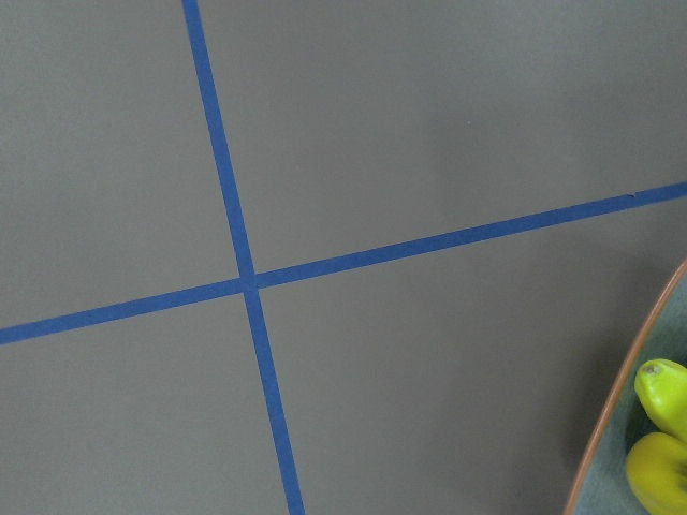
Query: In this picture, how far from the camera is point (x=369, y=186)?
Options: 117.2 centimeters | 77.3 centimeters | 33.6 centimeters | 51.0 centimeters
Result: 33.6 centimeters
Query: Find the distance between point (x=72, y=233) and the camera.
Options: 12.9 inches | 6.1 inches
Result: 12.9 inches
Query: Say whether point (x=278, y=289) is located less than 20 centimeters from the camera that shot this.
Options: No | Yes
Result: No
